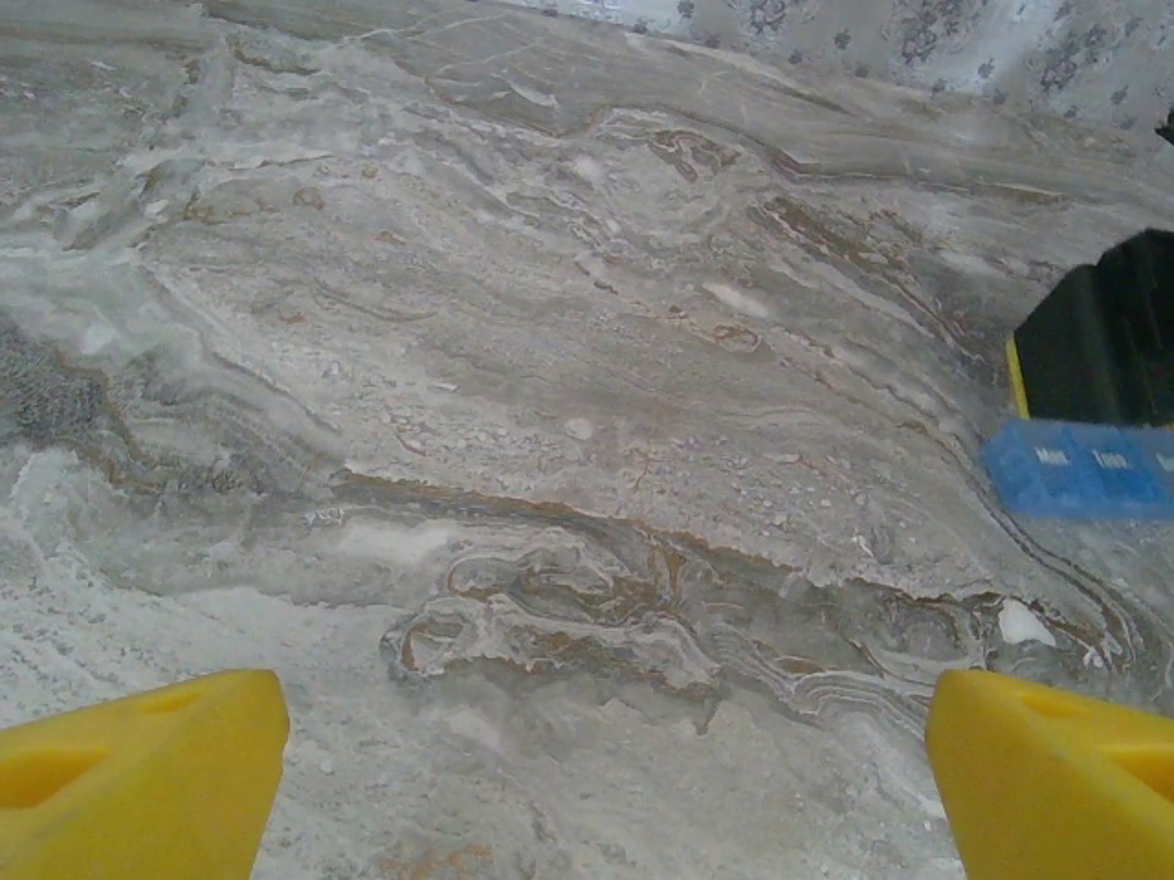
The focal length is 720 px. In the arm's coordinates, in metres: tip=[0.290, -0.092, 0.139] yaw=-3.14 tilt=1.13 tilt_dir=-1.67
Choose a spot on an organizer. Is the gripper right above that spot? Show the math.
Organizer: at (1085, 470)
Where the gripper would land: (507, 862)
Offset right in the picture ≈ 0.214 m
Offset up in the picture ≈ 0.141 m
Picture right, in the arm's axes = (cos(yaw), sin(yaw)) = (cos(-3.14), sin(-3.14)) = (-1.000, -0.002)
Picture up, in the arm's axes = (-sin(yaw), cos(yaw)) = (0.002, -1.000)
Move = offset right * picture right + offset up * picture up = 0.214 * (-1.000, -0.002) + 0.141 * (0.002, -1.000) = (-0.214, -0.141) m
New position = tip + move = (0.290, -0.092) + (-0.214, -0.141) = (0.076, -0.233) m
Distance to move = sqrt((-0.214)^2 + (-0.141)^2) = 0.256 m
Lined up (within 0.02 m)? 0.256 >= 0.02, so no
